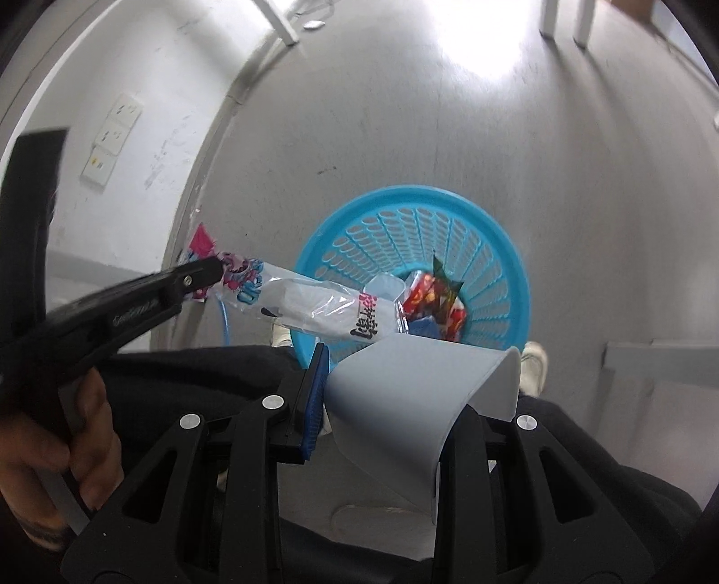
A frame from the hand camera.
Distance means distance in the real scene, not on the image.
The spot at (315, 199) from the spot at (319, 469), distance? around 0.615 metres
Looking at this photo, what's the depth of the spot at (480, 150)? around 0.515 metres
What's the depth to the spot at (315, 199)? around 0.616 metres
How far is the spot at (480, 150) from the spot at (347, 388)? around 0.602 metres
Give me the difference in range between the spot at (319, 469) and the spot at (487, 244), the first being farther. around 0.229 metres
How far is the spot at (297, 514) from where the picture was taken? around 0.495 metres
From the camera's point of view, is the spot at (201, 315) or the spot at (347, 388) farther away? the spot at (201, 315)
